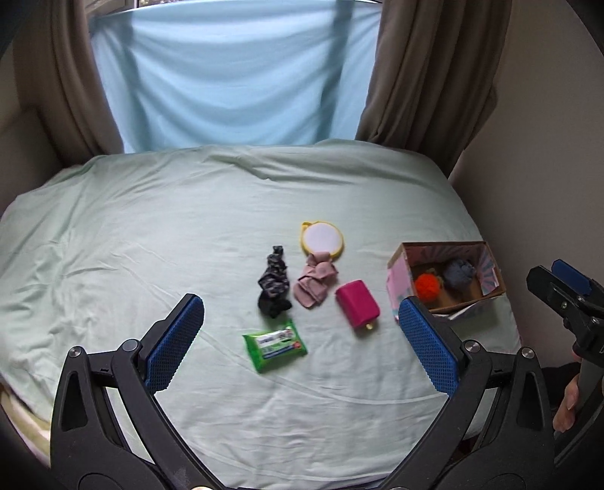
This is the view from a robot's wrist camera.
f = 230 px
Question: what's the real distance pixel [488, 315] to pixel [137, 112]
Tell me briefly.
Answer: ~157.8 centimetres

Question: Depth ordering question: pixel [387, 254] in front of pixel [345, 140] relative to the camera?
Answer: yep

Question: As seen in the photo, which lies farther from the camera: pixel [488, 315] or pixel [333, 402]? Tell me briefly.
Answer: Farther: pixel [488, 315]

